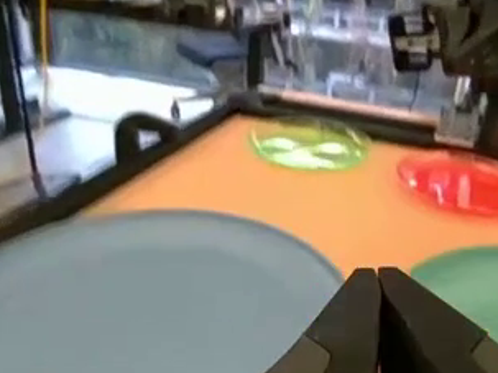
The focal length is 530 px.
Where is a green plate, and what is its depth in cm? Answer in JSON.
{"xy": [309, 143], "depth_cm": 65.6}
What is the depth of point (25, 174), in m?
2.38
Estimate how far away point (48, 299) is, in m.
0.35
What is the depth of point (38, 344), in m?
0.31
